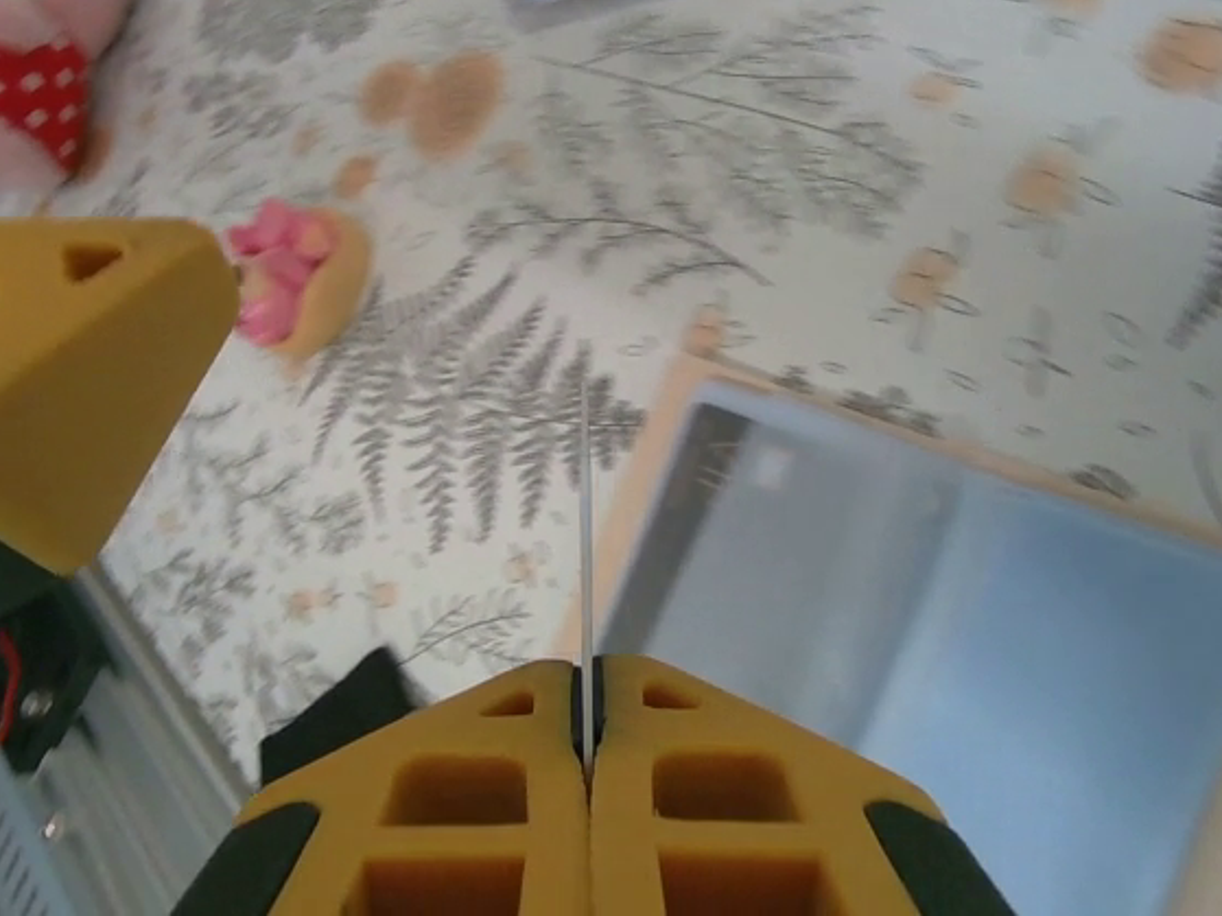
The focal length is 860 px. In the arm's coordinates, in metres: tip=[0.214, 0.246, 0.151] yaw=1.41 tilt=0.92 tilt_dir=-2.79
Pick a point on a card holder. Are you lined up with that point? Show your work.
Card holder: at (976, 589)
Spot straight below the gripper: (894, 681)
Gap right in the image ≈ 0.020 m
Gap up in the image ≈ 0.019 m
Image right, in the arm's axes = (cos(yaw), sin(yaw)) = (cos(1.41), sin(1.41)) = (0.160, 0.987)
Image up, in the arm's axes = (-sin(yaw), cos(yaw)) = (-0.987, 0.160)
Move = gap right × image right + gap up × image up = 0.020 × (0.160, 0.987) + 0.019 × (-0.987, 0.160) = (-0.016, 0.023) m
Target = tip + move = (0.214, 0.246) + (-0.016, 0.023) = (0.198, 0.269) m
Length of the move = √((-0.016)² + 0.023²) = 0.028 m
Lined up (within 0.02 m)? 0.028 ≥ 0.02, so no
